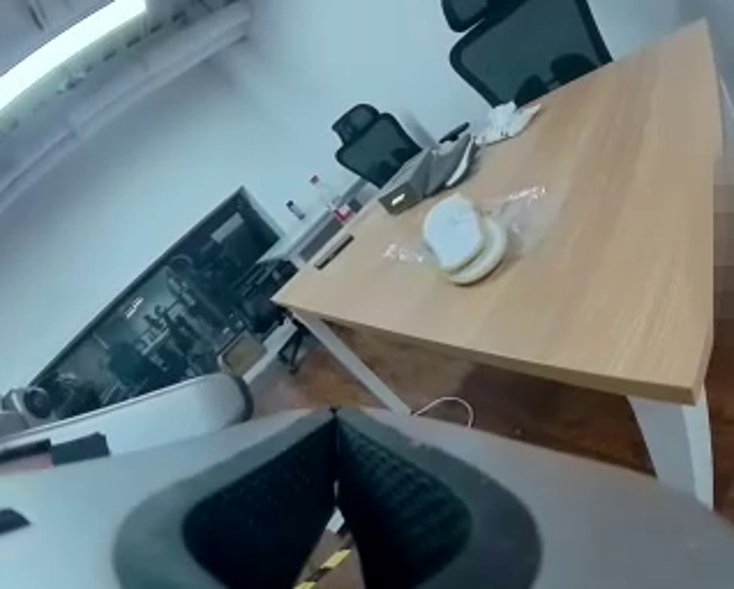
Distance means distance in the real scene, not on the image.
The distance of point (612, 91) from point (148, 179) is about 10.8 feet.
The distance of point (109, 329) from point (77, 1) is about 8.8 feet.
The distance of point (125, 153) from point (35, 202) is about 3.1 feet.
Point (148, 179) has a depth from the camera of 8.7 feet.
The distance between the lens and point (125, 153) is 8.3 feet.
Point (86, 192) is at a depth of 7.9 feet.
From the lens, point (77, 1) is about 4.5 feet away.
